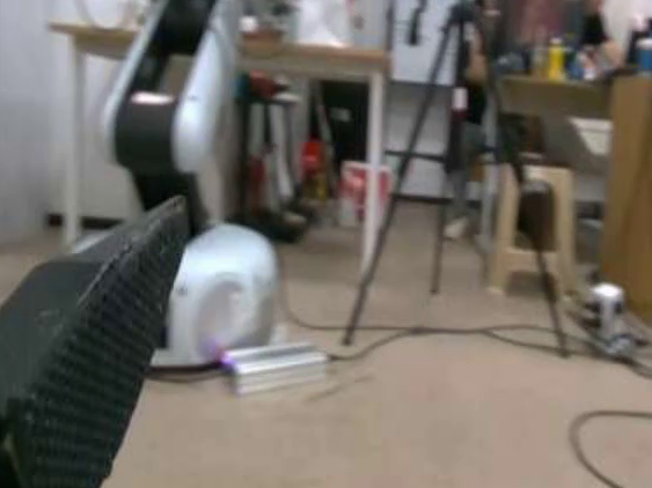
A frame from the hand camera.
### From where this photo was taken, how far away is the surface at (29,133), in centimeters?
Approximately 248.9 centimeters.

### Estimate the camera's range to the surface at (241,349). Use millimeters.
Estimated at 1475 millimeters.

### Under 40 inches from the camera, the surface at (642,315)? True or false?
false

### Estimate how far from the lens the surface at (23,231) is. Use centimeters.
About 251.3 centimeters from the camera.

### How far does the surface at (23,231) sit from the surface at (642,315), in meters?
Somewhere around 2.490 meters.

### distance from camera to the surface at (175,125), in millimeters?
The depth is 1356 millimeters.

